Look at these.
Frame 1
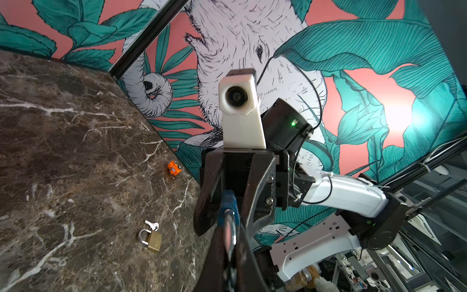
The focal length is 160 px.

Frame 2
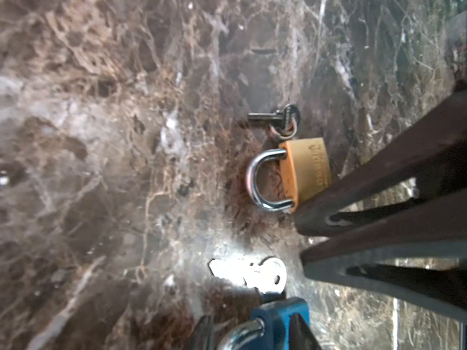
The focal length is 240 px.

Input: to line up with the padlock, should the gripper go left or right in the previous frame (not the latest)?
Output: left
